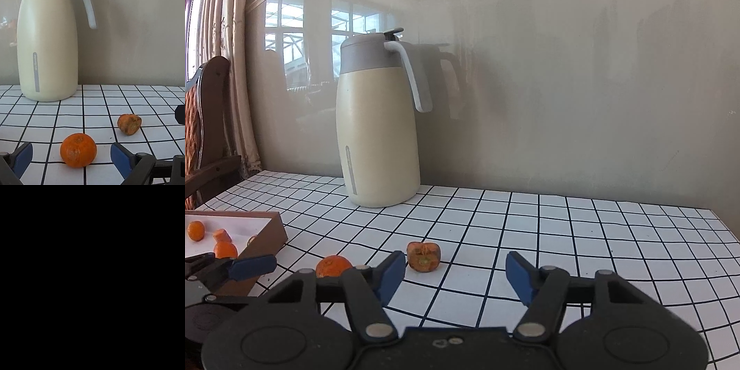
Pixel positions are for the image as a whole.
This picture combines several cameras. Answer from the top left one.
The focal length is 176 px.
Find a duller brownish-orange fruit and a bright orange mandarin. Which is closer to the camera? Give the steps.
Duller brownish-orange fruit: at (129, 124), depth ≈ 24.1 cm
Bright orange mandarin: at (78, 150), depth ≈ 18.7 cm
Comparison: 18.7 < 24.1
Answer: bright orange mandarin
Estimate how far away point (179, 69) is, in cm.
45.1
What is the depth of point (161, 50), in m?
0.43
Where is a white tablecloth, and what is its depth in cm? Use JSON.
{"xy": [154, 103], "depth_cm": 35.2}
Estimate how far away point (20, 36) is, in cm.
32.0
